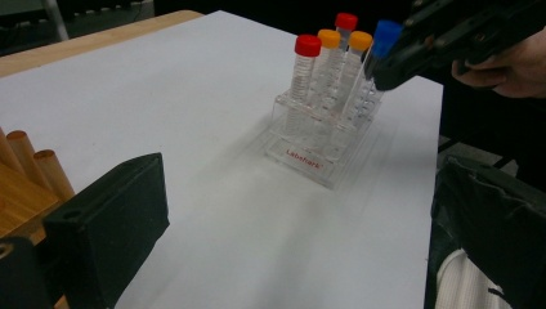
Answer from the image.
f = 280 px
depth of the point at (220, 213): 240mm
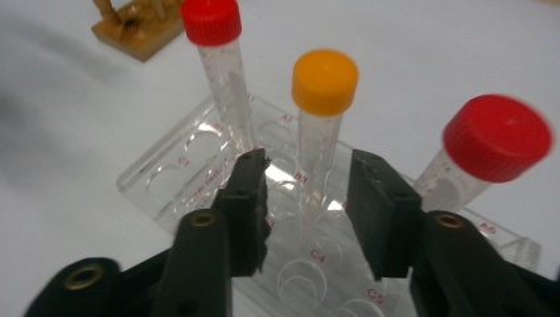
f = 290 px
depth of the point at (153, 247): 181mm
